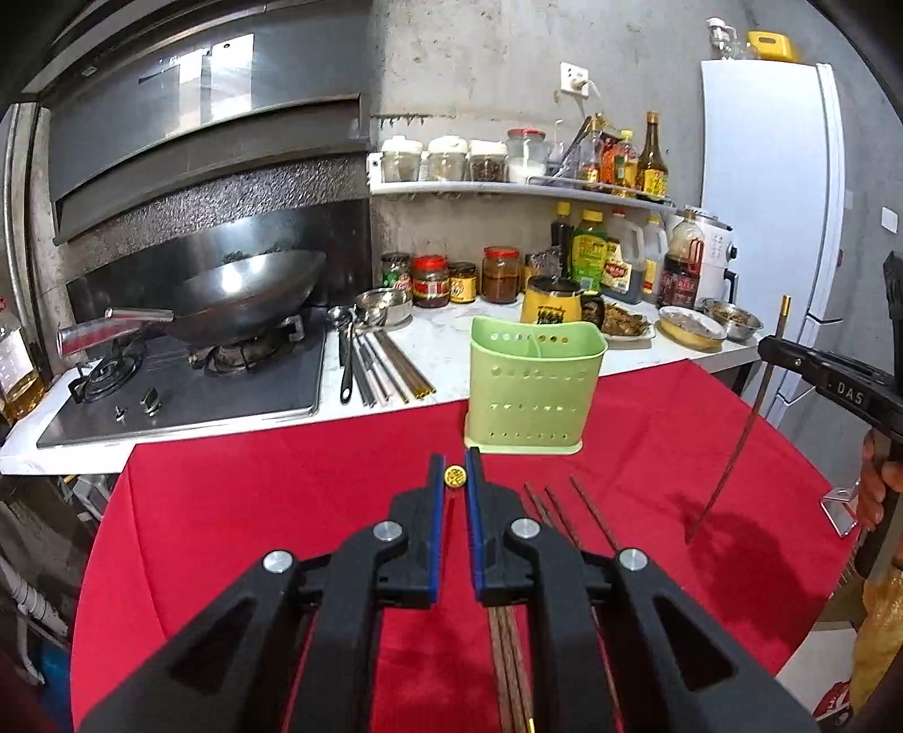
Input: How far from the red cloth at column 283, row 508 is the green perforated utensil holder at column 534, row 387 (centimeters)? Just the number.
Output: 28.5
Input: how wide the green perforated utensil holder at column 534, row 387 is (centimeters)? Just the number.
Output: 13.3
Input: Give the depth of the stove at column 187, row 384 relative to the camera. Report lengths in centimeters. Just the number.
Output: 48.9
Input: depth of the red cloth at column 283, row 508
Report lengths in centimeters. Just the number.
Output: 31.0
